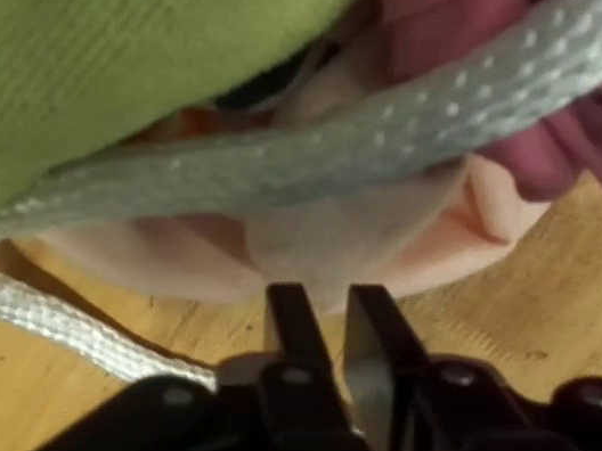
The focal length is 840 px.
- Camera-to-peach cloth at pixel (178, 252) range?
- 0.190 meters.
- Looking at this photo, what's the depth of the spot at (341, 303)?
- 0.200 meters.
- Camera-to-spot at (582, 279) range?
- 0.307 meters.
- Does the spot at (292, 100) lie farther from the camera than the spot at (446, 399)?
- Yep.
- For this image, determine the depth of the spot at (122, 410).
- 0.114 meters.
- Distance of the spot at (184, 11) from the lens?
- 0.122 meters.
